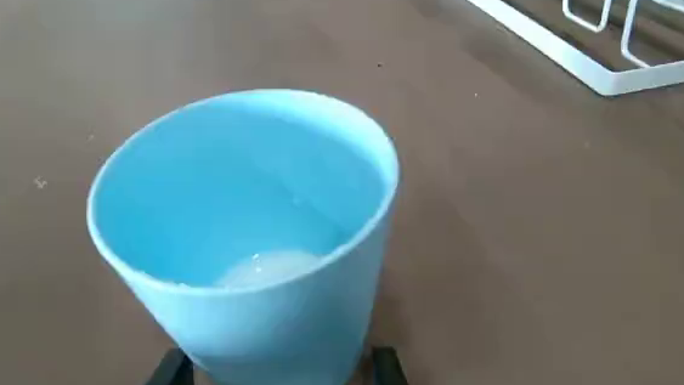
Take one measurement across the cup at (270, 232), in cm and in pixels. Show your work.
Real size ~ 7.0 cm
Endpoints: (162, 326), (387, 133)
Size in pixels = sqrt((387 - 162)**2 + (326 - 133)**2) = 296 px
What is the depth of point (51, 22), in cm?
45.2
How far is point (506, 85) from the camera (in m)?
0.29
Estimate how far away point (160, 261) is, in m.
0.14
